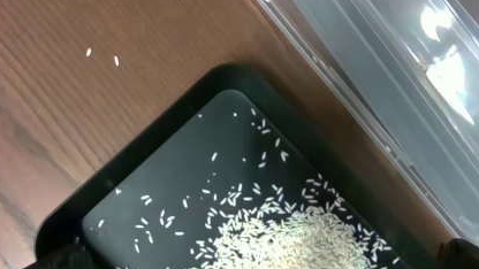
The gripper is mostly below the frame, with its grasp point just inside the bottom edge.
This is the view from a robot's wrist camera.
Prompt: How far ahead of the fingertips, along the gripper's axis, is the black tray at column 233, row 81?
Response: 20.9 cm

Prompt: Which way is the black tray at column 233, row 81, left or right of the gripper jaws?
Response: Left

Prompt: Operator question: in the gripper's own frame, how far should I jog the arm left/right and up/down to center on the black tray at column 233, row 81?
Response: 2.3 cm left / 2.2 cm down

